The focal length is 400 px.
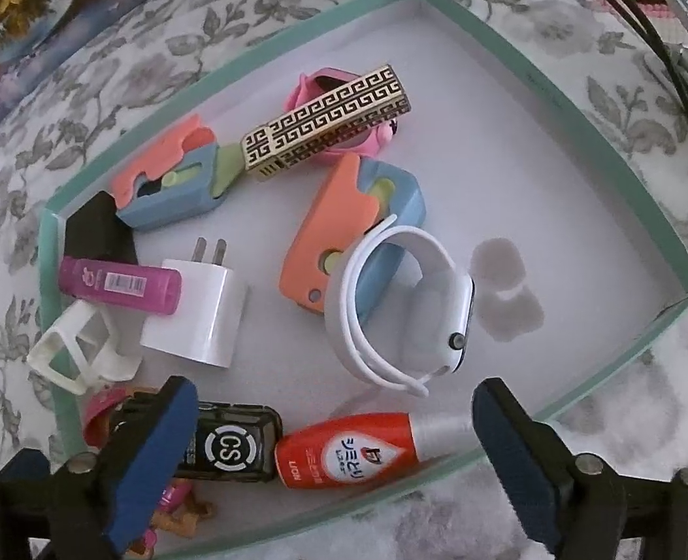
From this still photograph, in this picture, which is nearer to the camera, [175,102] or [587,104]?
[587,104]

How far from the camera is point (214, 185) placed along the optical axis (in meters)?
0.20

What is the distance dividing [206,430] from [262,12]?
0.955 feet

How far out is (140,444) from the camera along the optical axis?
0.08 meters

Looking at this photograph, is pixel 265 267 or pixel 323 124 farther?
pixel 265 267

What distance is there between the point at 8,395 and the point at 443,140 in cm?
34.3

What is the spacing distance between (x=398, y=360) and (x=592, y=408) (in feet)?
0.28

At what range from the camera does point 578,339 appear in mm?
143

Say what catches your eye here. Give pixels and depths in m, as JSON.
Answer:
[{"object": "teal-rimmed tray", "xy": [553, 91], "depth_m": 0.152}, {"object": "white clip", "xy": [76, 351], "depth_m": 0.149}, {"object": "pink tube", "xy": [122, 284], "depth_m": 0.158}, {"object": "white charger", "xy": [200, 312], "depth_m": 0.158}, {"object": "white watch", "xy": [409, 312], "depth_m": 0.157}, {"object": "gold patterned bar", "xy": [324, 123], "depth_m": 0.165}]

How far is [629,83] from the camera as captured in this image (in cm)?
17.1

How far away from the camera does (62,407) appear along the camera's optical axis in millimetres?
168

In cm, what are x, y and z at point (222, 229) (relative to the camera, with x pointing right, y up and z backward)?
(-6.3, 2.6, -19.9)

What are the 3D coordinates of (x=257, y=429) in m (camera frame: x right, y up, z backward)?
(-0.032, -0.056, -0.140)

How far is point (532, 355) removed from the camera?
0.15 metres

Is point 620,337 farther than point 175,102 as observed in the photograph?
No

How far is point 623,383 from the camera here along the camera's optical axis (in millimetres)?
134

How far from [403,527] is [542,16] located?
0.982 feet

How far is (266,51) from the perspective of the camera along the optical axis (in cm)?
20.4
